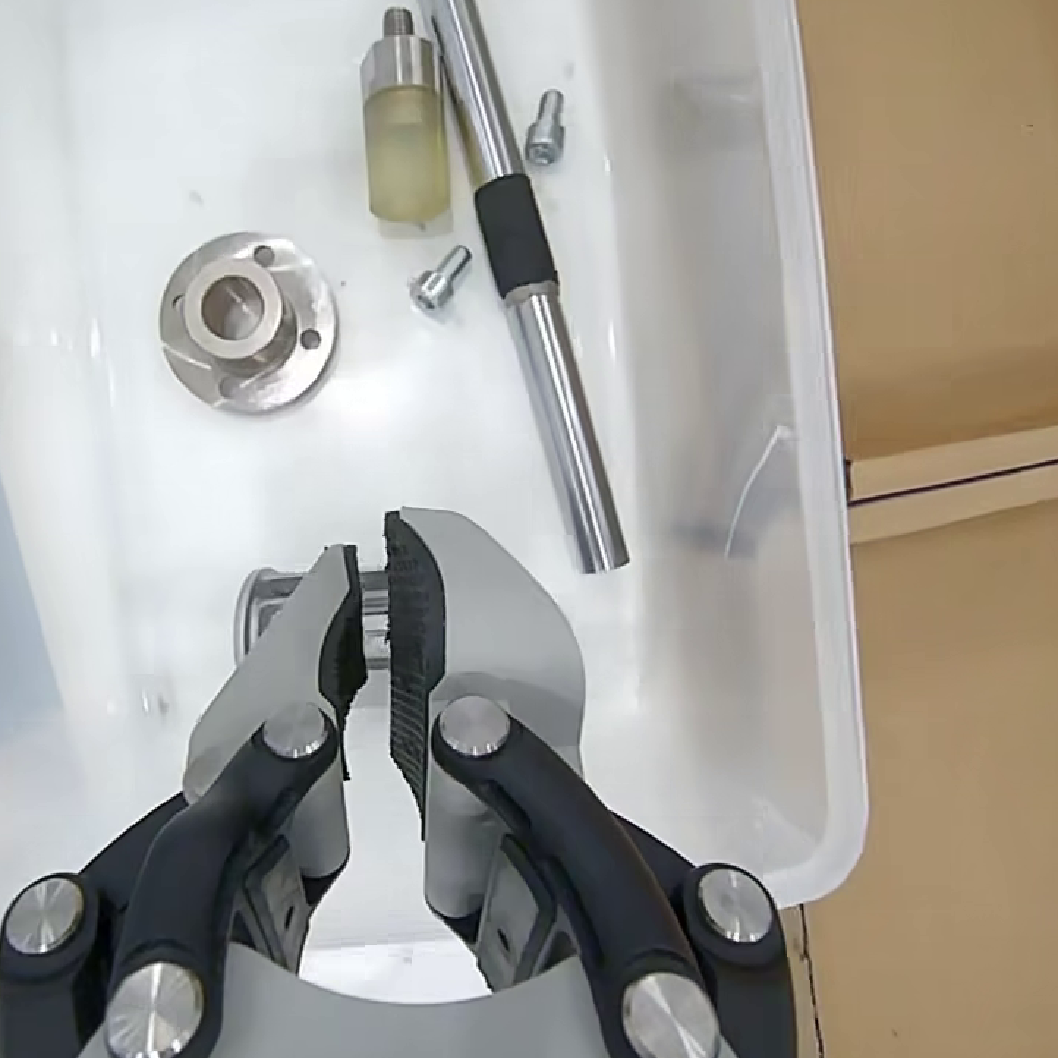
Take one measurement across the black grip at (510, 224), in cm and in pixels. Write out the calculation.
True size: about 3.4 cm
Edges: (498, 178), (528, 285)
Size in the image = sqrt((528 - 498)^2 + (285 - 178)^2) = 111 px
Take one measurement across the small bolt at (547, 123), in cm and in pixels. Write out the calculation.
True size: about 2.5 cm
Edges: (541, 166), (552, 89)
Size in the image = sqrt((552 - 541)^2 + (166 - 89)^2) = 78 px
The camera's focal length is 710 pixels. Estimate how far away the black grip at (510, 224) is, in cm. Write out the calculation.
Depth = focal length * true size / size in the image = 710 * 3.4 / 111 = 21.7 cm
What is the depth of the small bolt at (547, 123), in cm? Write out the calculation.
Depth = focal length * true size / size in the image = 710 * 2.5 / 78 = 22.8 cm
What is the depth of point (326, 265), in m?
0.238
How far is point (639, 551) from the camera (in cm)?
24.0
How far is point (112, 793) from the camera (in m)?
0.237
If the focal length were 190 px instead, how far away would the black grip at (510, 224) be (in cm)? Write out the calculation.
Depth = focal length * true size / size in the image = 190 * 3.4 / 111 = 5.8 cm
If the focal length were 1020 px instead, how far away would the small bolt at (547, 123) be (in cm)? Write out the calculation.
Depth = focal length * true size / size in the image = 1020 * 2.5 / 78 = 32.7 cm
